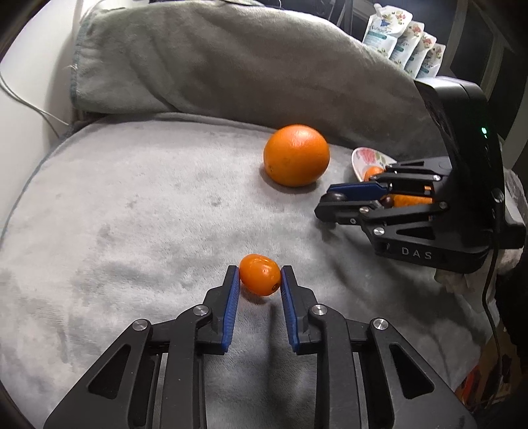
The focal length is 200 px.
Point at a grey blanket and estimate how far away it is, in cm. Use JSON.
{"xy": [230, 66], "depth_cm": 21.1}
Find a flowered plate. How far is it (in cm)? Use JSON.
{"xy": [366, 158], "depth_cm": 27.1}
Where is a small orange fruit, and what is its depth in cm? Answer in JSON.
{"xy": [260, 275], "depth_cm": 11.2}
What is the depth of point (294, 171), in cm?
18.6
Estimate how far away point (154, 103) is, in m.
0.239
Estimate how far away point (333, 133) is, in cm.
31.3
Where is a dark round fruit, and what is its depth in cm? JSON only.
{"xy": [335, 197], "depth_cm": 17.3}
